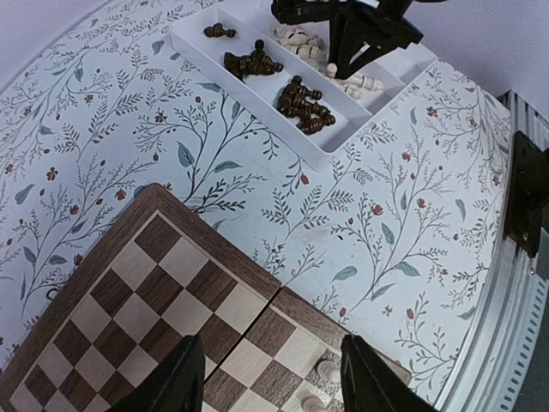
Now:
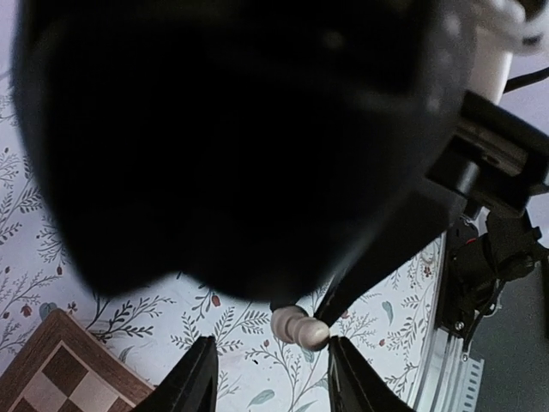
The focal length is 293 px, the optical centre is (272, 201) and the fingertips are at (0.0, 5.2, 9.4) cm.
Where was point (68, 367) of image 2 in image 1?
[161, 235]
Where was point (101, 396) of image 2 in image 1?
[191, 260]
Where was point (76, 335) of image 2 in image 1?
[172, 203]
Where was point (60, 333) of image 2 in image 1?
[156, 203]
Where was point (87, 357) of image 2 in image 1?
[181, 223]
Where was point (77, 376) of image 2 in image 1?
[170, 242]
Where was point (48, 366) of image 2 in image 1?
[141, 235]
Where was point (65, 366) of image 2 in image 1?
[158, 233]
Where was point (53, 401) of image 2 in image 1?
[142, 268]
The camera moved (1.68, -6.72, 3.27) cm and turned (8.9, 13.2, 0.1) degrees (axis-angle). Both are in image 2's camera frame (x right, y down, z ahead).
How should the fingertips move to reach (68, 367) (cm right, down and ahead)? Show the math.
Same point in image 1: (161, 235)
Lens distortion: too large to triangulate
Depth by eye ≈ 16.2 cm
Right of the camera ≈ -15.7 cm
Down from the camera ≈ 12.8 cm
Offset = (right, down, depth) − fingertips = (-15.7, 12.8, 16.2) − (0.0, 5.2, 9.4) = (-15.7, 7.6, 6.8) cm
If I closed now, would that point be between the fingertips? no
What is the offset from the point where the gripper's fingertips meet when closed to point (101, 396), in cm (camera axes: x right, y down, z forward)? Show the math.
Same point in image 1: (191, 260)
Lens distortion: too large to triangulate
Depth by eye ≈ 16.0 cm
Right of the camera ≈ -12.8 cm
Down from the camera ≈ 14.7 cm
Offset = (right, down, depth) − fingertips = (-12.8, 14.7, 16.0) − (0.0, 5.2, 9.4) = (-12.8, 9.5, 6.6) cm
If I closed now, would that point be between the fingertips? no
